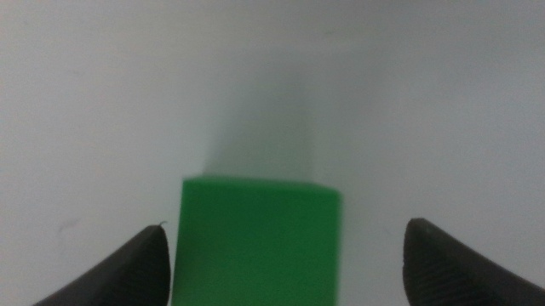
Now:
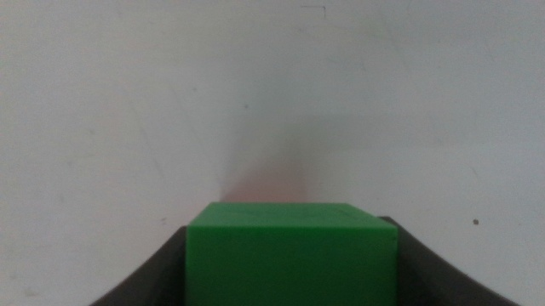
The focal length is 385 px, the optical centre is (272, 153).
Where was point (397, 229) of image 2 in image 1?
on the gripper
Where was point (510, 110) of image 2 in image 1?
out of view
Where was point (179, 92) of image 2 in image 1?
out of view
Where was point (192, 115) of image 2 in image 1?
out of view
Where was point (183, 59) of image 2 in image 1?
out of view
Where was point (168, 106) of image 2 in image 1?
out of view
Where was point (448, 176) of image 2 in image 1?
out of view
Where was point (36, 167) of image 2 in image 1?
out of view
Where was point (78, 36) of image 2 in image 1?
out of view
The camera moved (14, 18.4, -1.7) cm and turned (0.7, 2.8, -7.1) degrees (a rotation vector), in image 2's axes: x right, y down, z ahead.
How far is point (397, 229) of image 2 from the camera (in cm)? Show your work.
Match in image 1: it moves with the camera, so can't triangulate
Depth ≈ 10.6 cm
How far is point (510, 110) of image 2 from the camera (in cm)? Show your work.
Match in image 1: out of view, so can't triangulate
Depth ≈ 23.5 cm
